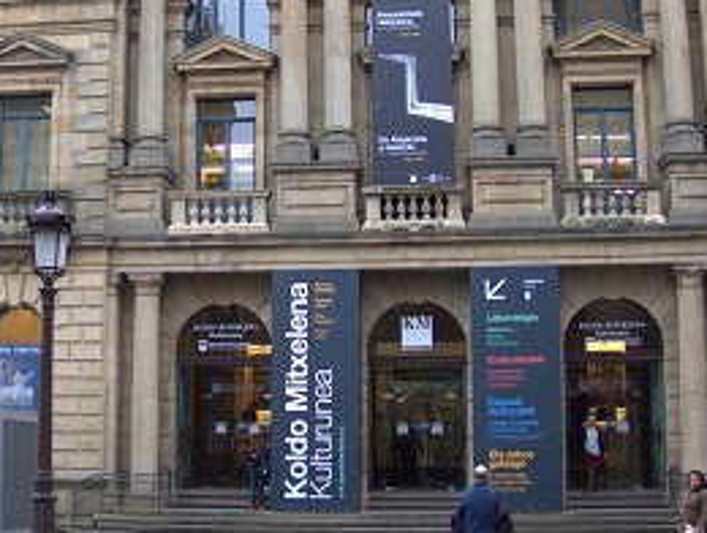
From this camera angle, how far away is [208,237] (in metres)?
32.2

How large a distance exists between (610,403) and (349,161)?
8.13m

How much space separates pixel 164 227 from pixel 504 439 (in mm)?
8997

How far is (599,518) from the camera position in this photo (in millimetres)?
30487

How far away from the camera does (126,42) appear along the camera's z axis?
33.8 meters

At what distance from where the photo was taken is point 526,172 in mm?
32187

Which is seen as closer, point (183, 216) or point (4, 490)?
point (4, 490)

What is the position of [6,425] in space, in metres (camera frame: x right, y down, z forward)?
(-6.29, 2.90, 25.28)

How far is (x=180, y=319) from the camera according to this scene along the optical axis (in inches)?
1307

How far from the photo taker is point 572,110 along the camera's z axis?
3354 centimetres

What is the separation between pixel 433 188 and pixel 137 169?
6.84 meters

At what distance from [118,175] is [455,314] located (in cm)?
844

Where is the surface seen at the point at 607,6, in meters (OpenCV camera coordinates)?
(6.02, -6.20, 34.09)

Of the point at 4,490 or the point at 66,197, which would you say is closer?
the point at 4,490

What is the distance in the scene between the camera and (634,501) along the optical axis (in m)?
31.9

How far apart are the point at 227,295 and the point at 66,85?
6293 mm

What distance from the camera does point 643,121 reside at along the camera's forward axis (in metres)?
33.4

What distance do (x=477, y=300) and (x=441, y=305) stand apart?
4.32 feet

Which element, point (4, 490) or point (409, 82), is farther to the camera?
point (409, 82)

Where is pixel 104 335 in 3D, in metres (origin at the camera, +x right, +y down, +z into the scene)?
(-5.70, 1.60, 32.04)

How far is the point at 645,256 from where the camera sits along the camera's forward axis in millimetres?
31951
